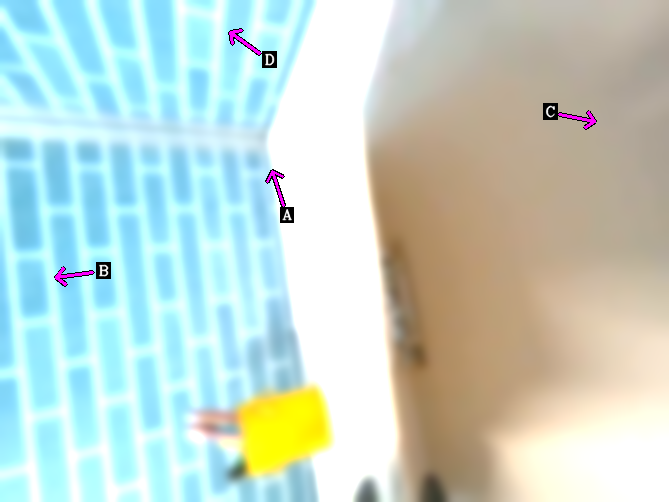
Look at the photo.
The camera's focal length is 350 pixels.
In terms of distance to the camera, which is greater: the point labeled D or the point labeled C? point labeled D
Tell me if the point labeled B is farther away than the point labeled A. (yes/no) no
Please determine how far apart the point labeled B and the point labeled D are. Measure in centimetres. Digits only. 42.3
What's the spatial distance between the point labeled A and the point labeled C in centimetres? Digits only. 66.4
